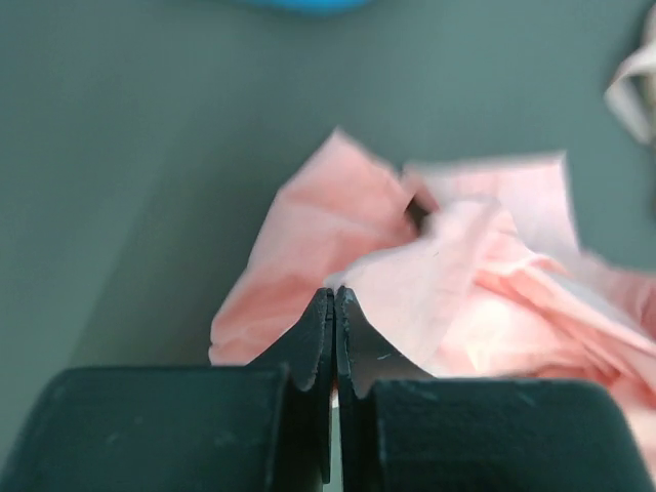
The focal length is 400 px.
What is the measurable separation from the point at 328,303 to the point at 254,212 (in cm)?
21.9

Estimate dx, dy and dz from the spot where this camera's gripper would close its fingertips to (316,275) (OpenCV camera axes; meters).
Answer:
(-0.014, 0.002, 0.149)

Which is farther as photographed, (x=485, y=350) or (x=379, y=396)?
(x=485, y=350)

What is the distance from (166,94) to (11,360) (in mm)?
228

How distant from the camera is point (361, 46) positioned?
1.159 feet

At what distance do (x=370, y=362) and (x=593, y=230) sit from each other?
43.2 cm

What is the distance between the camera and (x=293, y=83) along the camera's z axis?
0.339m

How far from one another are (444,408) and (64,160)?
34.6cm

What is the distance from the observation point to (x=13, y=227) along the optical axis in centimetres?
28.8

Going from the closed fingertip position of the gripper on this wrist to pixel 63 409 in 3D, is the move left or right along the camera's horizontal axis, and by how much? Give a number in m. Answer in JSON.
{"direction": "left", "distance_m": 0.023}

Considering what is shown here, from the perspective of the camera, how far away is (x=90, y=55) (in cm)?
30.0

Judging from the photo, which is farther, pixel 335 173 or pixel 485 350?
pixel 335 173

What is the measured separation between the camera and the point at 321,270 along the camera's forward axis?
0.983 ft

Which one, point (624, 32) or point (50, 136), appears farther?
point (624, 32)

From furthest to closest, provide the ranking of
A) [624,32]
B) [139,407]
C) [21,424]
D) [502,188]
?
[624,32], [502,188], [21,424], [139,407]

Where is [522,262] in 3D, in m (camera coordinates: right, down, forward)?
(0.143, 0.012, 0.302)

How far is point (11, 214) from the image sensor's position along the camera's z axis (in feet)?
0.943

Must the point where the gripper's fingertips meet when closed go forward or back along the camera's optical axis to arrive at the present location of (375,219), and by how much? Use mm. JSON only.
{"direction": "forward", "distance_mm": 184}

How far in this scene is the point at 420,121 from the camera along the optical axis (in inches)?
14.49

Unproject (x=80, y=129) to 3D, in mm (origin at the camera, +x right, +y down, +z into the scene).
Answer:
(-191, -88, 299)

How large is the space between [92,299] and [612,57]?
21.66 inches

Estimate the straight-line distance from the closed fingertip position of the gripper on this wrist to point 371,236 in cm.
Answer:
17.2

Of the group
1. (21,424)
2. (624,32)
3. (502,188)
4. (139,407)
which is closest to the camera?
(139,407)

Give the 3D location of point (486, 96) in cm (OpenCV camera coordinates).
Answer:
(14.8, -14.5, 38.5)

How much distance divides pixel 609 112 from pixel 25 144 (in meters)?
0.540

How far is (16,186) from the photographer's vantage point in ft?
0.945

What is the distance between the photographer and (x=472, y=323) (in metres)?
0.298
